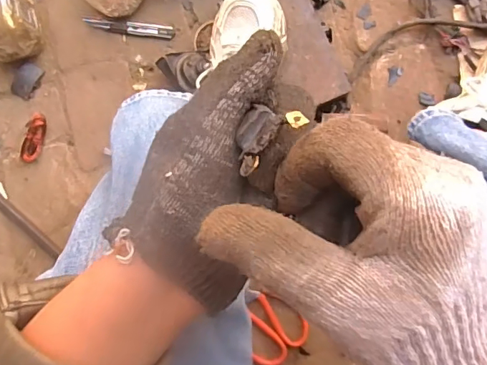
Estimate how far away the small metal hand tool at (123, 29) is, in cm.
78.1
